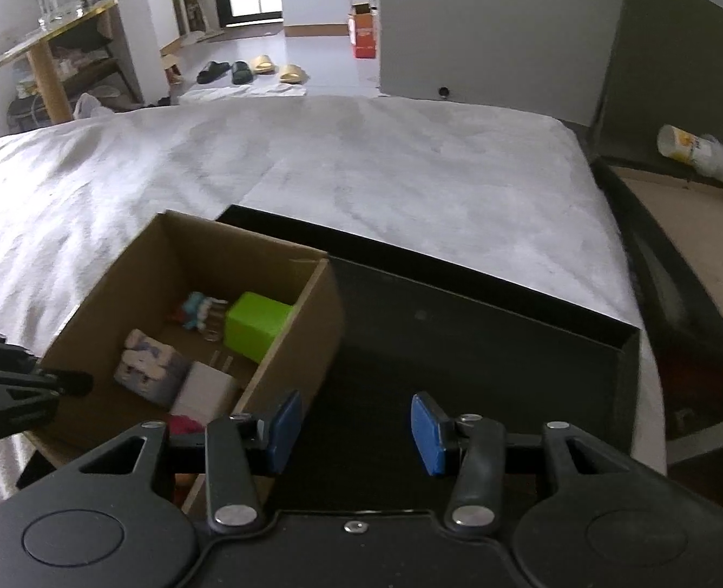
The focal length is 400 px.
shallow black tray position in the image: <480, 335>
